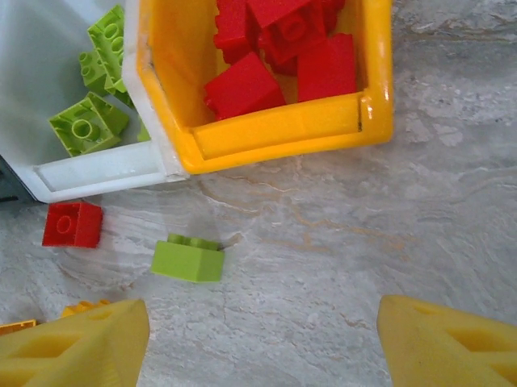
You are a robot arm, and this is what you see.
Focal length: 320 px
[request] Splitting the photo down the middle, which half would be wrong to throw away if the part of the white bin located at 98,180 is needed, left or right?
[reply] Left.
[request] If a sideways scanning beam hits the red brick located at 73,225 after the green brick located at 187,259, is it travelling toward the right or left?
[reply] Left.
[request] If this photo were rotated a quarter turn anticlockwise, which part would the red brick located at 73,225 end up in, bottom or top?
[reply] Bottom.
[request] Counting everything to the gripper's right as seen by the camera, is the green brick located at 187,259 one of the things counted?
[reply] No.
